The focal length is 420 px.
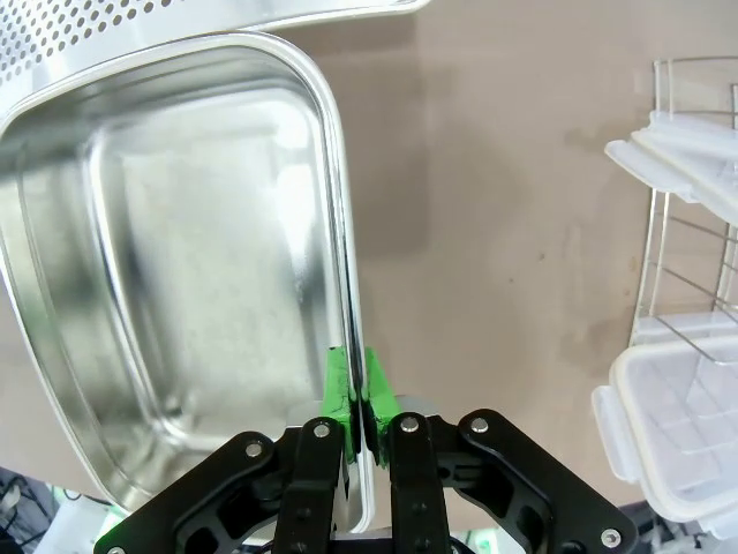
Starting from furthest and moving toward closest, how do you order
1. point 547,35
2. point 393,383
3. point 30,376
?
point 30,376
point 393,383
point 547,35

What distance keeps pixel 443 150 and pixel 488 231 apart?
2.44 inches

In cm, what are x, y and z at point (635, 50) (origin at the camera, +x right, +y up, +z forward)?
(18.7, 16.5, 21.8)

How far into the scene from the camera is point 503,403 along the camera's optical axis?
323 millimetres

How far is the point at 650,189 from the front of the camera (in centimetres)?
25.4

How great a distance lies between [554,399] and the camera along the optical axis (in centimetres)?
32.0

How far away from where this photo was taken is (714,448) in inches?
7.39

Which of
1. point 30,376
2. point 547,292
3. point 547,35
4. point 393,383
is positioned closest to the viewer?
point 547,35

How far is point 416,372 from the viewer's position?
0.317 m

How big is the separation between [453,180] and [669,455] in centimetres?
22.4

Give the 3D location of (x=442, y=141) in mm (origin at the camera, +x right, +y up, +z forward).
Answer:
(47, 92, 255)

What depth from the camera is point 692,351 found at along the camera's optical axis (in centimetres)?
25.3

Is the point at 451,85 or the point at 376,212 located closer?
the point at 451,85

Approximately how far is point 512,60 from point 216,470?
269 millimetres

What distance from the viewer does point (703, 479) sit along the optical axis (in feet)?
0.567

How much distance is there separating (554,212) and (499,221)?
4.0 cm

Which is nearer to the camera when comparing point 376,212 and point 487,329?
point 376,212

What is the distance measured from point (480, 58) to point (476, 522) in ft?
1.362

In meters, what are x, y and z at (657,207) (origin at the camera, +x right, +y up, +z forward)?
(0.214, 0.058, 0.256)

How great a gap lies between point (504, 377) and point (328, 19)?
289mm

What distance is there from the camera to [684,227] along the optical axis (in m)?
0.259

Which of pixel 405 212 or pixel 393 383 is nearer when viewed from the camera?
pixel 405 212

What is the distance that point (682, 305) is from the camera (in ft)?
0.921
